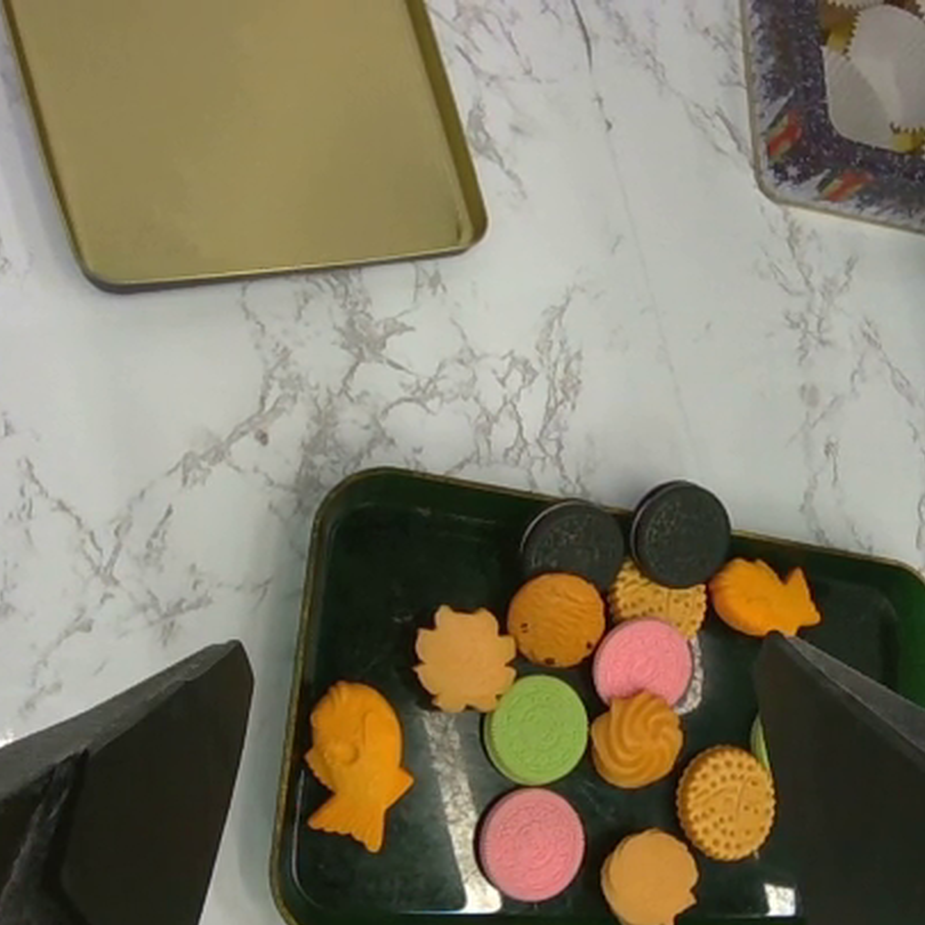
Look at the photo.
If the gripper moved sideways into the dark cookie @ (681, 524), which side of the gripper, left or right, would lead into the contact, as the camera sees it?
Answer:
right
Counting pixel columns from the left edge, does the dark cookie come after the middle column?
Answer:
yes
